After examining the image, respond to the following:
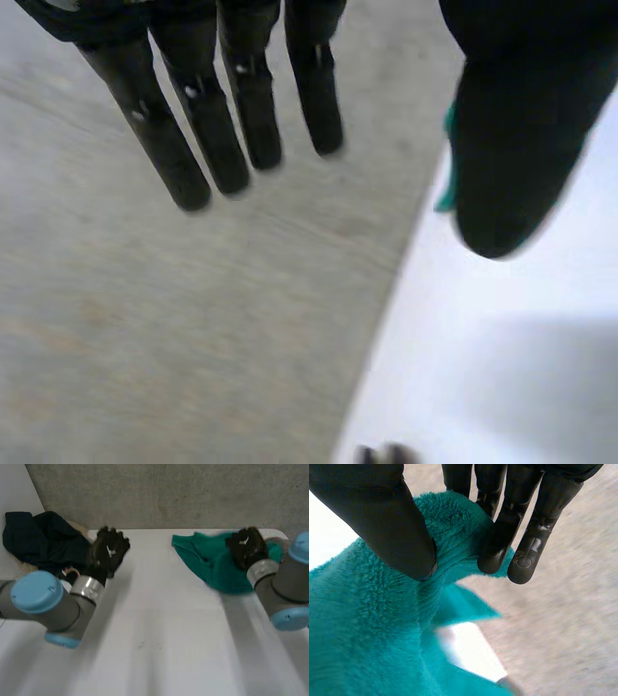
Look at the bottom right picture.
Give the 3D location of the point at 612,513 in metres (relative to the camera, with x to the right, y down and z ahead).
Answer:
(0.391, -0.170, 0.489)

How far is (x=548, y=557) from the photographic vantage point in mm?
539

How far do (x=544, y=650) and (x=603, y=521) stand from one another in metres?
0.391

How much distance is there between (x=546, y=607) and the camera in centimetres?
55.1

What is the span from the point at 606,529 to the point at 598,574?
119mm

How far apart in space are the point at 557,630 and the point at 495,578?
0.230 metres

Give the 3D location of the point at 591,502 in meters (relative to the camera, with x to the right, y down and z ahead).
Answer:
(0.344, -0.201, 0.500)

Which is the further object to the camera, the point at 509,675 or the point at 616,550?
the point at 509,675

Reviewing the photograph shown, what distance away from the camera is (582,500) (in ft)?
1.659

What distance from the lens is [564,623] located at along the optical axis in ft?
1.772

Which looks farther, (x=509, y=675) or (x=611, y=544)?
(x=509, y=675)

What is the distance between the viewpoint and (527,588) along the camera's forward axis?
0.562 metres

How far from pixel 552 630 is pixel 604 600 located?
15.8 cm

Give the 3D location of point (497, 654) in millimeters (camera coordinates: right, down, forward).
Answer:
(113, 240, 602)

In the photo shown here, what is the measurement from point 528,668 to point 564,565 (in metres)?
0.327

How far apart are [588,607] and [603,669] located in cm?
17.5

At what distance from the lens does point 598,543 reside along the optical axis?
1.648 ft

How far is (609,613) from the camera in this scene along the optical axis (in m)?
0.507

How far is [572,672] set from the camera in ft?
1.785

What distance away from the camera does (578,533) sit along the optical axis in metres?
0.514
